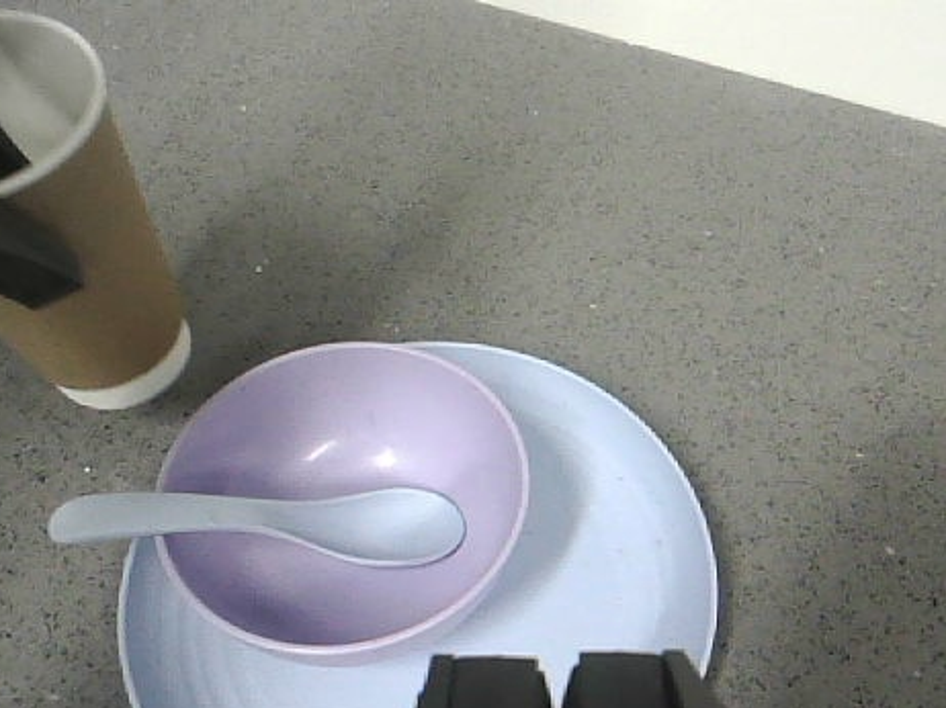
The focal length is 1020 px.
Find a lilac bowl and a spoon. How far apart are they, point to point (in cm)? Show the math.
Lilac bowl: at (355, 418), depth ≈ 41.2 cm
Spoon: at (396, 526), depth ≈ 40.3 cm
Difference across the image ≈ 4.7 cm
Depth difference = 41.2 - 40.3 = 0.9 cm
Straight-line distance = √(difference across the image² + depth difference²) = √(4.7² + 0.9²) = 4.8 cm
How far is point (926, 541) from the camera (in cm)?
43.0
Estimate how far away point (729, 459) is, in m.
0.448
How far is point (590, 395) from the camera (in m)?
0.429
